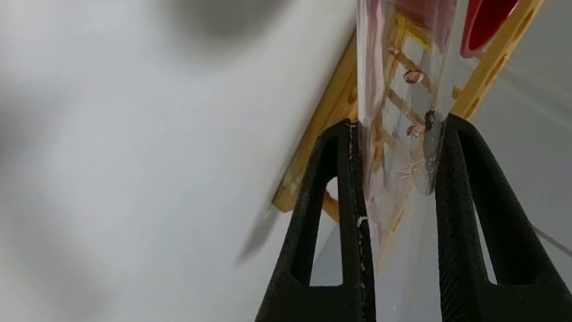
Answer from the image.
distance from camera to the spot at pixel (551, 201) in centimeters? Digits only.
46.1

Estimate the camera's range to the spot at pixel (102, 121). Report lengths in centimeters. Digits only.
18.5

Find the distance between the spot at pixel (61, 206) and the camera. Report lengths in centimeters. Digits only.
19.5

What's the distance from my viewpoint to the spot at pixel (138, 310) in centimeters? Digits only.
30.2

